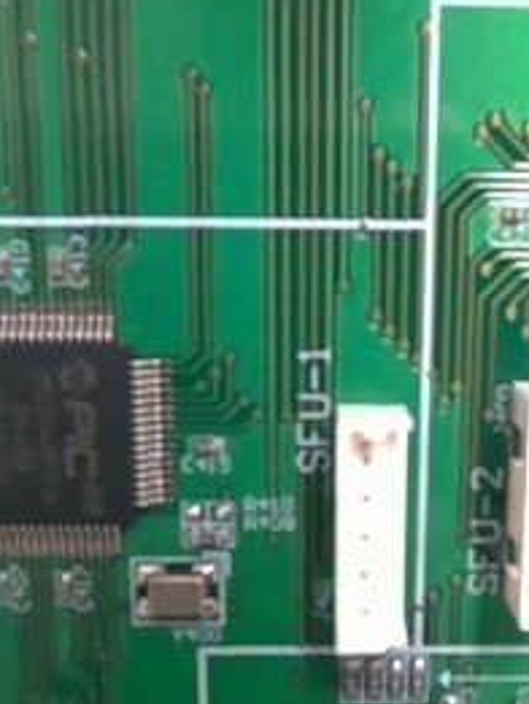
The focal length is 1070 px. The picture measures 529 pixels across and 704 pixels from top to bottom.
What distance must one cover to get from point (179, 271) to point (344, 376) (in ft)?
0.033

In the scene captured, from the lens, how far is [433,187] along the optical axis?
0.055 meters

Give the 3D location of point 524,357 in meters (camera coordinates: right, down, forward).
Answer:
(0.014, 0.000, 0.056)

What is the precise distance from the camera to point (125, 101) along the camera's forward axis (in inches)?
2.17

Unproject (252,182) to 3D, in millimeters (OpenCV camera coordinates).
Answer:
(-1, -8, 55)

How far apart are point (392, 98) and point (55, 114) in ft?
0.055

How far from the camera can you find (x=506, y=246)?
0.181ft

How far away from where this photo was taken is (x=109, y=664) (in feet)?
0.192

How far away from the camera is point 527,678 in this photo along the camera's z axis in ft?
0.189

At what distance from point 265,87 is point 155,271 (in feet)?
0.035

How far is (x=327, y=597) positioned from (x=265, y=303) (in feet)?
0.054

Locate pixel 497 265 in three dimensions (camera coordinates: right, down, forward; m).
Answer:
(0.012, -0.004, 0.055)

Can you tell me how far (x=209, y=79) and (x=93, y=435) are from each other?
0.019m

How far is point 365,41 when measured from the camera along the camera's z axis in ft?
0.179

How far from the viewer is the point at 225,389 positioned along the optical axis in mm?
57

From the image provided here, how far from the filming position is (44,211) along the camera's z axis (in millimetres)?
56

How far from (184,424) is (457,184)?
1.9 centimetres

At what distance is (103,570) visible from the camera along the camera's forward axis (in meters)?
0.058
